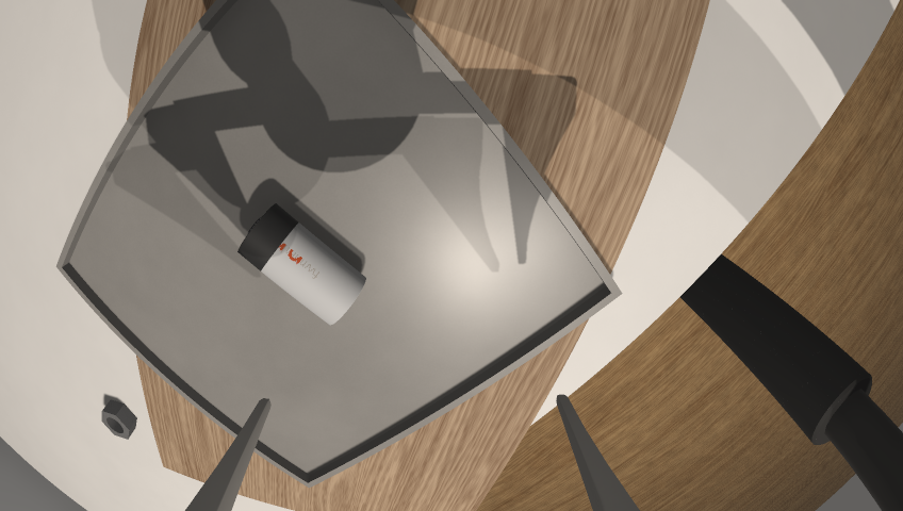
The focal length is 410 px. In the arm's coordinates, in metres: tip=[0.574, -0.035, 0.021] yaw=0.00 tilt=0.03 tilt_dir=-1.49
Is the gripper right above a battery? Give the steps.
Battery: at (301, 264)
Spot straight below the gripper: (414, 316)
Gap right in the image ~ -0.042 m
Gap up in the image ~ 0.039 m
Image right, in the arm's axes = (cos(yaw), sin(yaw)) = (cos(0.00), sin(0.00)) = (1.000, 0.000)
Image up, in the arm's axes = (-sin(yaw), cos(yaw)) = (0.000, 1.000)
Move = gap right * image right + gap up * image up = -0.042 * (1.000, 0.000) + 0.039 * (0.000, 1.000) = (-0.042, 0.039) m
Goal = tip + move = (0.574, -0.035) + (-0.042, 0.039) = (0.532, 0.004) m
Length of the move = sqrt((-0.042)**2 + 0.039**2) = 0.057 m
Lined up (within 0.02 m)? 0.057 >= 0.02, so no
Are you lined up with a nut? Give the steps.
Nut: at (121, 416)
Spot straight below the gripper: (414, 316)
Gap right in the image ~ -0.219 m
Gap up in the image ~ -0.087 m
Image right, in the arm's axes = (cos(yaw), sin(yaw)) = (cos(0.00), sin(0.00)) = (1.000, 0.000)
Image up, in the arm's axes = (-sin(yaw), cos(yaw)) = (0.000, 1.000)
Move = gap right * image right + gap up * image up = -0.219 * (1.000, 0.000) + (-0.087) * (0.000, 1.000) = (-0.219, -0.087) m
Goal = tip + move = (0.574, -0.035) + (-0.219, -0.087) = (0.355, -0.122) m
Length of the move = sqrt((-0.219)**2 + (-0.087)**2) = 0.236 m
Lined up (within 0.02 m)? 0.236 >= 0.02, so no
